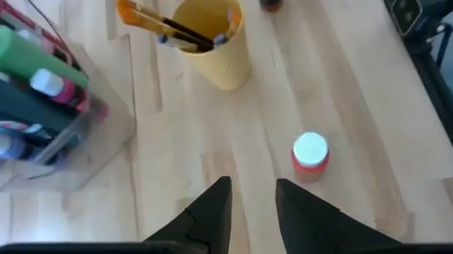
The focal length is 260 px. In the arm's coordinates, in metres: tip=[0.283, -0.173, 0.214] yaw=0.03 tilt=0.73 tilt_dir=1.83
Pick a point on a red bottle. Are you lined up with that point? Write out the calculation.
Red bottle: pixel (309, 155)
Going straight down, the gripper lands at: (274, 221)
Error right in the picture ≈ 0.034 m
Error up in the picture ≈ 0.045 m
Picture right, in the arm's axes = (cos(yaw), sin(yaw)) = (cos(0.03), sin(0.03)) = (1.000, 0.030)
Picture up, in the arm's axes = (-sin(yaw), cos(yaw)) = (-0.030, 1.000)
Move = error right · picture right + error up · picture up = 0.034 · (1.000, 0.030) + 0.045 · (-0.030, 1.000) = (0.033, 0.046) m
New position = tip + move = (0.283, -0.173) + (0.033, 0.046) = (0.316, -0.127) m
Length of the move = √(0.033² + 0.046²) = 0.057 m
Lined up (within 0.02 m)? 0.057 ≥ 0.02, so no
